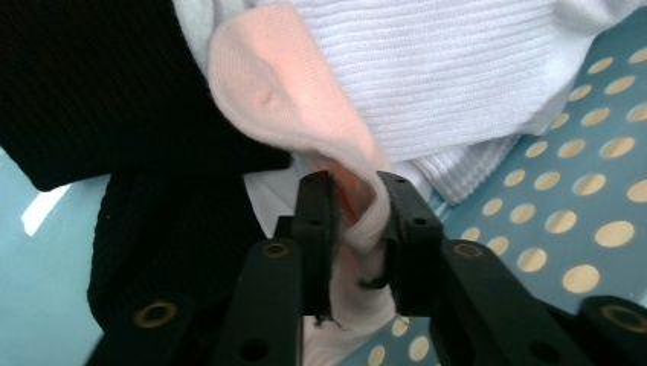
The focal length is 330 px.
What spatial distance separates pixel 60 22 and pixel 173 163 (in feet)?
0.170

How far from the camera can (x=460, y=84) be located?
11.9cm

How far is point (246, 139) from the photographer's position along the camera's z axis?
0.118 meters

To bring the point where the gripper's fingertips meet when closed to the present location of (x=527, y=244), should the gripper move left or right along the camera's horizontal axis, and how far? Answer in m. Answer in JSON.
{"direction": "right", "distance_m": 0.057}

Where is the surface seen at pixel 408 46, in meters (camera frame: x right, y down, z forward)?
(0.029, -0.047, 0.114)

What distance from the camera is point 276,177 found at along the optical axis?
5.15 inches

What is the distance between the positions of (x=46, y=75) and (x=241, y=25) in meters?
0.067

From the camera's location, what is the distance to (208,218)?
0.130m

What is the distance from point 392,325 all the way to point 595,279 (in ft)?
0.236

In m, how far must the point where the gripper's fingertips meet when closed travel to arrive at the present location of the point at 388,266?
0.032

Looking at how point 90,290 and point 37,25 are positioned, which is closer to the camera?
point 37,25

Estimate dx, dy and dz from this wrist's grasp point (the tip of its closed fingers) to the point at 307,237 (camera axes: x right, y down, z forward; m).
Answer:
(-0.013, 0.005, -0.038)

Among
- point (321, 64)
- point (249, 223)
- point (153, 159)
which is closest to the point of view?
point (321, 64)

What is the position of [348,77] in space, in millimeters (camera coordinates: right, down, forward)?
(9, -37, 115)

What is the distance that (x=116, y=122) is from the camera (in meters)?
0.108

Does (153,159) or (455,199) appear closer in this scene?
(153,159)

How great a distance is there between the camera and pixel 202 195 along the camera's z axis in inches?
5.05

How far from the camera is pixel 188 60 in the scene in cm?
10.8

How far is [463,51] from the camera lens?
115 mm

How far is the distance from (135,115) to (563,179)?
14.7 centimetres

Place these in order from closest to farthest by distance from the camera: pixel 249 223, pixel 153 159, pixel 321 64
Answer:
pixel 321 64, pixel 153 159, pixel 249 223

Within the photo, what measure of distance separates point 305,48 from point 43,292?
0.140 metres

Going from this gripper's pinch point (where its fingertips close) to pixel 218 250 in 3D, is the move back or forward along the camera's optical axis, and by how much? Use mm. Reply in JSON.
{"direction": "forward", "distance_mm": 18}

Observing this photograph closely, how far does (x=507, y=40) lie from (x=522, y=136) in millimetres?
50

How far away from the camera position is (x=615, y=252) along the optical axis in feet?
0.277

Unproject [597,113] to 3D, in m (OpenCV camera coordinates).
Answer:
(0.101, -0.026, 0.121)
